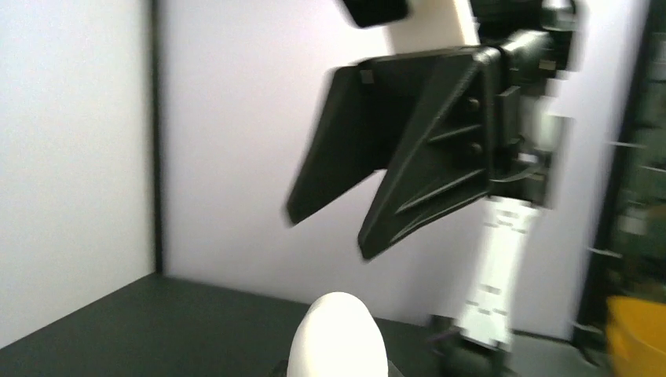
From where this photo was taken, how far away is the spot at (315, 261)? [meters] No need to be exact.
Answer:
Roughly 0.83 m.
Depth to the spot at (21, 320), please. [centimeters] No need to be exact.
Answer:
Roughly 62 cm.
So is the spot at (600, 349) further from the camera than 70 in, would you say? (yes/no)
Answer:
No.
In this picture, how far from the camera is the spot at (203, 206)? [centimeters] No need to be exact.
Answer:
Roughly 88 cm.
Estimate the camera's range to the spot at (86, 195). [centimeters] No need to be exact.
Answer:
Roughly 71 cm.
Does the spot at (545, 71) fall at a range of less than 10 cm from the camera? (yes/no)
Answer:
No.
